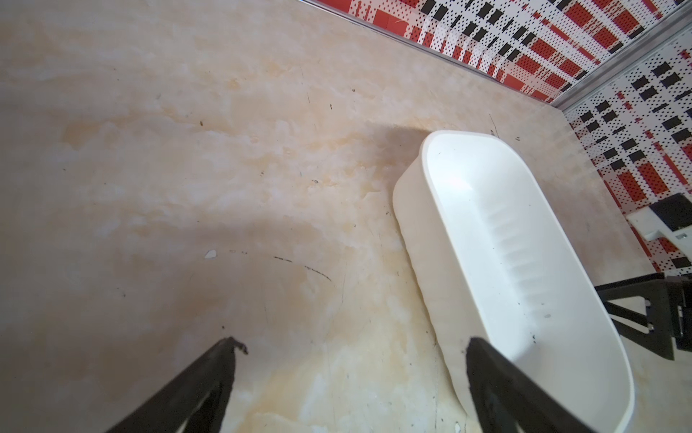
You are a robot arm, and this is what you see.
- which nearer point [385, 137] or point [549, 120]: point [385, 137]
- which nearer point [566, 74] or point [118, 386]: point [118, 386]
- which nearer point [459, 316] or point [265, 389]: point [265, 389]
